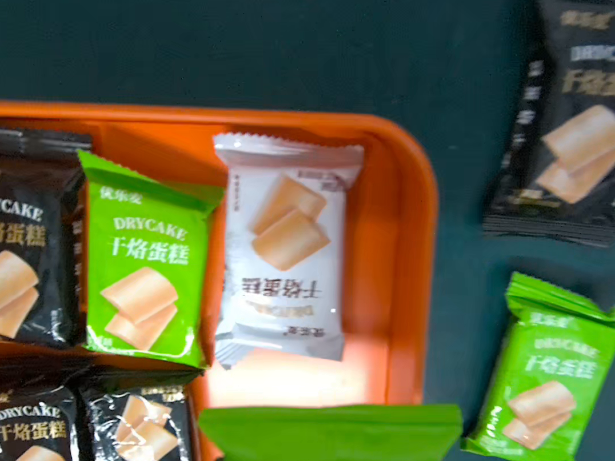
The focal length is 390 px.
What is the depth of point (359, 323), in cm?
17.2
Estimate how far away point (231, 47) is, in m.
0.148
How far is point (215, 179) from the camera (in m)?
0.156
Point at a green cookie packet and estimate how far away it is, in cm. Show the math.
Pixel: (148, 219)
Edge pixels: (131, 355), (150, 179)
Apparent size = √((150 - 131)² + (355 - 179)²) = 177 px
Physical size ≈ 6.7 cm
Distance = focal length × physical size / apparent size = 390 × 6.7 / 177 = 14.8 cm
